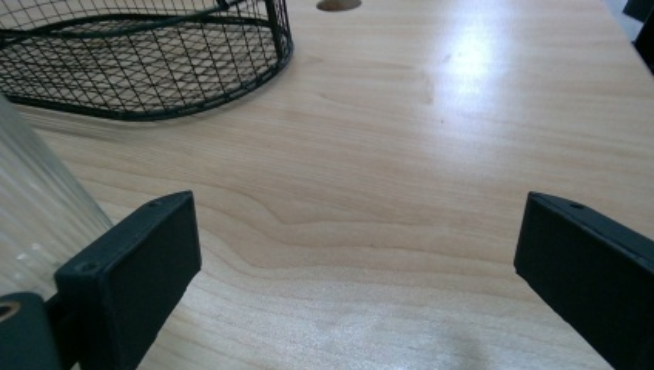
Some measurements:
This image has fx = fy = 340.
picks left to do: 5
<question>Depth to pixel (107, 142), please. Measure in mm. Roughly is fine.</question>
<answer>That's 214 mm.</answer>
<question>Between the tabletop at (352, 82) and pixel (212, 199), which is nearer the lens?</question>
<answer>Looks like pixel (212, 199).</answer>
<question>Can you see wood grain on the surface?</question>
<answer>Yes, it's visible.</answer>
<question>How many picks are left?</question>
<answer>There are 5 picks left to do.</answer>
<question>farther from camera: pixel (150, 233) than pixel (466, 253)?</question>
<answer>no</answer>
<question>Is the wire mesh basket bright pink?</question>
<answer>No, it's dark, close to black.</answer>
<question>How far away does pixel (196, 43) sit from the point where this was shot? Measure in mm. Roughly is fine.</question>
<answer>Close to 311 mm.</answer>
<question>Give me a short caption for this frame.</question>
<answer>Gripper over a wooden table</answer>
